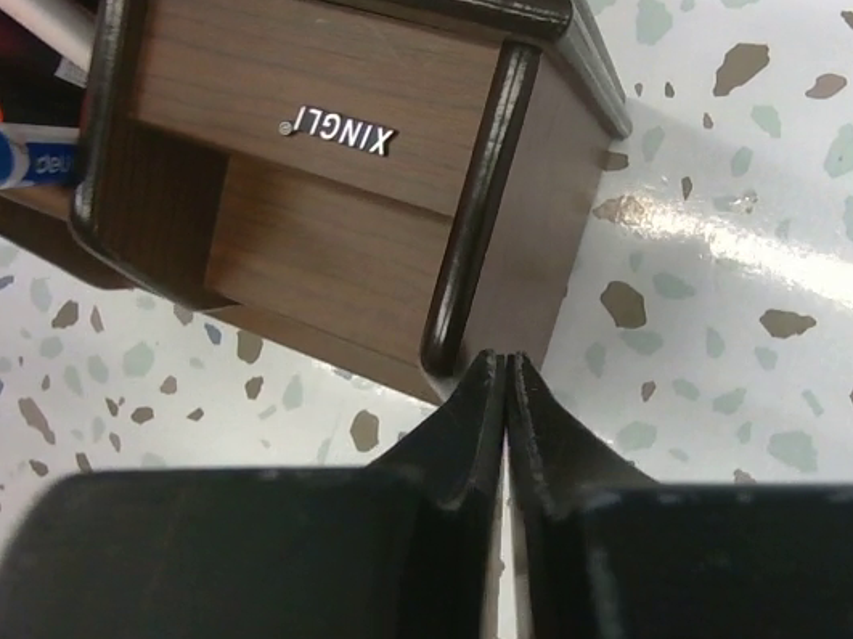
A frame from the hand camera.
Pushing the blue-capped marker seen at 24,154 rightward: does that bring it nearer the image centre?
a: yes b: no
a
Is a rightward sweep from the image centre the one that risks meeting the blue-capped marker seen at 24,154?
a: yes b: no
b
